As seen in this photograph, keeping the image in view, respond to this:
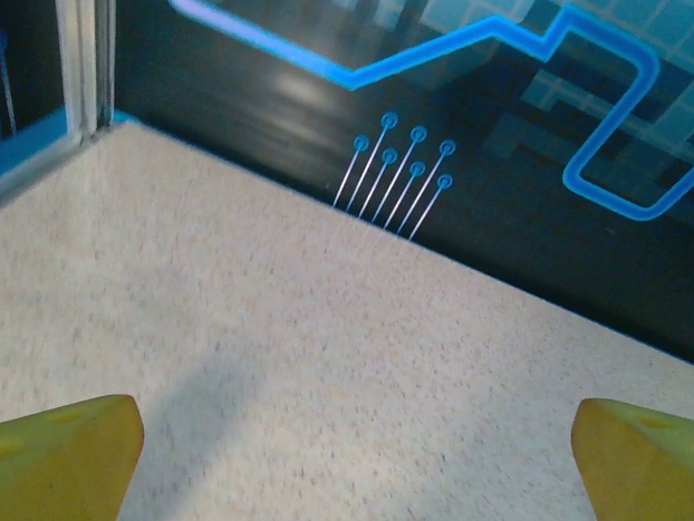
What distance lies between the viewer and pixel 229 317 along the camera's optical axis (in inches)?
15.15

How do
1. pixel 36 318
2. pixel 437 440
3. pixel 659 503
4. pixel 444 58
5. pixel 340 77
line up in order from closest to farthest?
pixel 659 503
pixel 36 318
pixel 437 440
pixel 444 58
pixel 340 77

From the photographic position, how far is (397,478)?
33.8 centimetres

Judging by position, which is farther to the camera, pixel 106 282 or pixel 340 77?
pixel 340 77

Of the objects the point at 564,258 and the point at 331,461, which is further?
the point at 564,258

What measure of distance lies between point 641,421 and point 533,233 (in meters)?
0.509

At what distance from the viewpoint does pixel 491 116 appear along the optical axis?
466 millimetres

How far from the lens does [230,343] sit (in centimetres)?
36.8

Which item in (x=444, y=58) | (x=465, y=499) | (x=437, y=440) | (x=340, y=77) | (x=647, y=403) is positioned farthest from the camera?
(x=647, y=403)

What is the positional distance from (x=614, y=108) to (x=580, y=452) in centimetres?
45.8

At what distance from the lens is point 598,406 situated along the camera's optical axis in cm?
8.5

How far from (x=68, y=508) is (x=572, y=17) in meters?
0.492

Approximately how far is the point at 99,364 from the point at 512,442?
35.9cm

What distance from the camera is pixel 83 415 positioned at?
0.080 m

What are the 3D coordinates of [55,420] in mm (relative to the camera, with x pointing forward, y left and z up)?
(78, 53, -29)

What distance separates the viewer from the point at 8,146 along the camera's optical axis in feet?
1.440

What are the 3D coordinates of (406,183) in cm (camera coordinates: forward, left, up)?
(53.5, -7.3, 9.5)

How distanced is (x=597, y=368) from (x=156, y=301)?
0.500 metres

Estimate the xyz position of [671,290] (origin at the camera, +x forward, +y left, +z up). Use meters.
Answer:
(0.563, -0.426, -0.040)

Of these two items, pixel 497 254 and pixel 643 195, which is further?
pixel 497 254

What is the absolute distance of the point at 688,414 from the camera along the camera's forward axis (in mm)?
524

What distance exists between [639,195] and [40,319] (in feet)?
1.974

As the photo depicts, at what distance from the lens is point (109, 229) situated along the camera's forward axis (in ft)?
1.327
